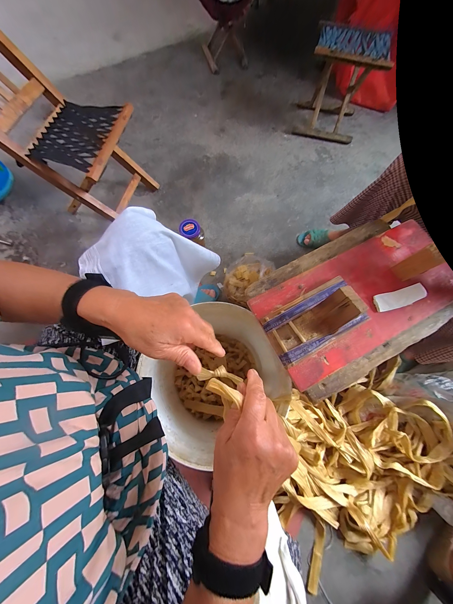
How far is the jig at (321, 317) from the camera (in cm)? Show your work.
Opposite edges: (273, 346), (358, 295)
Real span ≈ 14.6 cm
Span in pixels = √((358 - 273)² + (346 - 295)²) = 99 px
Focal length ≈ 210 px
Depth = focal length · real span / span in pixels = 210 · 14.6 / 99 = 31.0 cm
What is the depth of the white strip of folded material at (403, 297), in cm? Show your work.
Opposite edges: (374, 306), (426, 291)
Real span ≈ 9.4 cm
Span in pixels = √((426 - 374)² + (306 - 291)²) = 54 px
Depth = focal length · real span / span in pixels = 210 · 9.4 / 54 = 36.6 cm
